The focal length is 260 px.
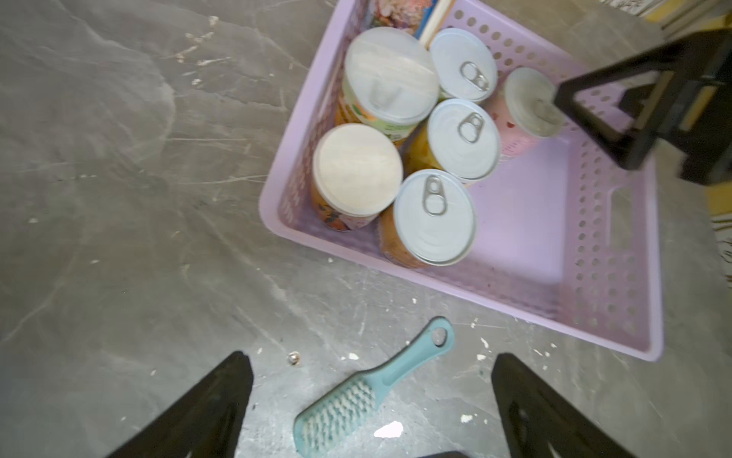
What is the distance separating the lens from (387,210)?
0.683 ft

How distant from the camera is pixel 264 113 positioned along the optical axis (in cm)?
25.1

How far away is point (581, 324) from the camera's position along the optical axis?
0.266 m

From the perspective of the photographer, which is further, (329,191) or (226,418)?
(329,191)

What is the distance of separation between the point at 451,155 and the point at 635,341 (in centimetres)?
22.0

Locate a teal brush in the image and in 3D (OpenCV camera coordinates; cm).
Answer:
[357,399], at (-0.9, 13.9, 21.3)

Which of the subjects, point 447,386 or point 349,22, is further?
point 447,386

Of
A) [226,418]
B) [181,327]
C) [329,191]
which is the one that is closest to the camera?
[226,418]

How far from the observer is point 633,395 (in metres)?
0.302

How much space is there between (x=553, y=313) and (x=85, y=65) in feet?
1.676

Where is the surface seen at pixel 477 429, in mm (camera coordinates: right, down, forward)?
(106, 186, 245)

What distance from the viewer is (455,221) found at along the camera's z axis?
21.1 centimetres

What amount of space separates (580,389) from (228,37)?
1.689ft

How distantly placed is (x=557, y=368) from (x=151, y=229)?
418mm

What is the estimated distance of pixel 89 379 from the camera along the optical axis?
18.0cm

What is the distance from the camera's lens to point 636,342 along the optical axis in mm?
222

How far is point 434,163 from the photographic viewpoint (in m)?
0.222

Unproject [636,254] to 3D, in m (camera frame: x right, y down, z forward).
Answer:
(0.256, 0.029, 0.243)
